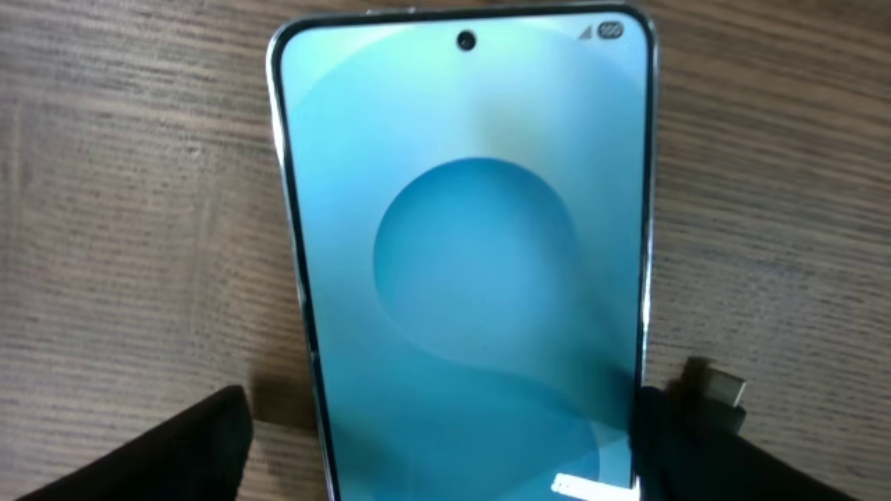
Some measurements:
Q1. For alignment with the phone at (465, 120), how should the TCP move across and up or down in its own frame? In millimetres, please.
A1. It's 4 mm to the right and 58 mm up in the gripper's frame.

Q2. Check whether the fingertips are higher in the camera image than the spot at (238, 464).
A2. Yes.

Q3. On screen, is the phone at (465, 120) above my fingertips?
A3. Yes.

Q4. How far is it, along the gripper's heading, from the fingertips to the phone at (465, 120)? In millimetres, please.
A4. That'd be 12 mm.

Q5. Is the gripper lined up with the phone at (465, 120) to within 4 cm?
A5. no

